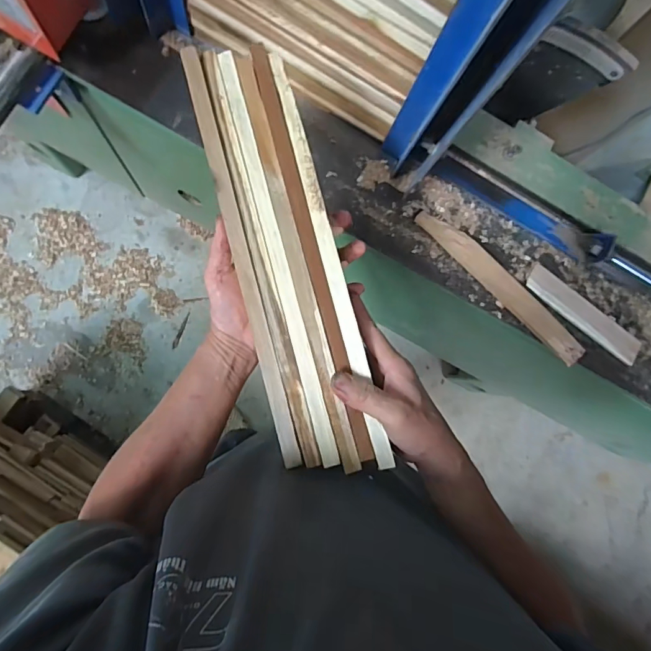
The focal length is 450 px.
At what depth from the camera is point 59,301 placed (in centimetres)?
139.3

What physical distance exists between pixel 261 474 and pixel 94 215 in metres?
1.323

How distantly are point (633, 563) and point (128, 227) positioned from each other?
6.984ft

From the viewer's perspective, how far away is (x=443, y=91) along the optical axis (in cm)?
51.8

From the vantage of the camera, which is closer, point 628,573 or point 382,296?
point 382,296

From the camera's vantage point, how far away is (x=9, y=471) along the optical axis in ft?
2.966

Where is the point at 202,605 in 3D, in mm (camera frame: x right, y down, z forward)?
(-67, 152, 245)

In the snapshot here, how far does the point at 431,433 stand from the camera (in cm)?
39.6

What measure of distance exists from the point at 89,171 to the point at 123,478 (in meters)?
1.309

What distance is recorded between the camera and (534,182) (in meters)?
0.728

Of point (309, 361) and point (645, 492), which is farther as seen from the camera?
point (645, 492)

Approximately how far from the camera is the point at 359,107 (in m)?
0.654

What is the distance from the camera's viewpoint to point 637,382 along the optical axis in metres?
0.761

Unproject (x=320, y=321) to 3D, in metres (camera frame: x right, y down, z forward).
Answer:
(-0.005, -0.004, 0.420)

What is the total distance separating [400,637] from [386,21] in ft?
1.838

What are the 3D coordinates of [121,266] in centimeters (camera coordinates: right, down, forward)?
(-64.5, -18.6, 142.5)

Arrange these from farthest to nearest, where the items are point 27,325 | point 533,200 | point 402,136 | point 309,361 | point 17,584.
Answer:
point 27,325, point 533,200, point 402,136, point 309,361, point 17,584

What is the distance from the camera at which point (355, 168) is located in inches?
28.09

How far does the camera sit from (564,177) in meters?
0.738

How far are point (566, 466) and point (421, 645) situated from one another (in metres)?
1.603

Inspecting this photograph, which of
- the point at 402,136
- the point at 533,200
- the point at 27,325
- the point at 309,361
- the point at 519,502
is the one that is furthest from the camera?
the point at 519,502

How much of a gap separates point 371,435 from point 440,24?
41.7 centimetres
